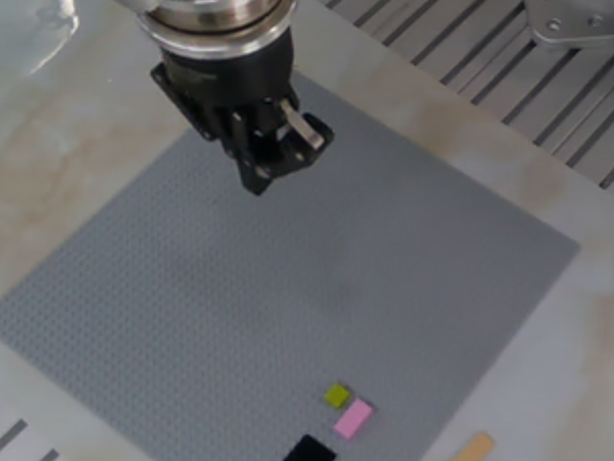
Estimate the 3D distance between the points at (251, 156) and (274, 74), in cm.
9.1
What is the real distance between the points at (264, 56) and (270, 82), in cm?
2.2
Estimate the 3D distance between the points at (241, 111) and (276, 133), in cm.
5.5
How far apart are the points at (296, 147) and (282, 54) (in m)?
0.06
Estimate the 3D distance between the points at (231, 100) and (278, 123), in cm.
3.7
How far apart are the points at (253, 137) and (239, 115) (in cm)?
3.8
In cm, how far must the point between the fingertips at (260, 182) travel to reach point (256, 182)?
2.0
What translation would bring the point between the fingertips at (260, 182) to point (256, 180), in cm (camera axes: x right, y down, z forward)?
0.1, 0.0, -2.2
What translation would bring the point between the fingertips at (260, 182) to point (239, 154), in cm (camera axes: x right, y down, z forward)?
-0.6, -1.6, -4.1
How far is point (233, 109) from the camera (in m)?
0.56
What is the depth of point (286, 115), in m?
0.56
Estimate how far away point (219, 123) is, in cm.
58.9
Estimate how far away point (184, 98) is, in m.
0.60
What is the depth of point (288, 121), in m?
0.56
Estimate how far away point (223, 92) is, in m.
0.52
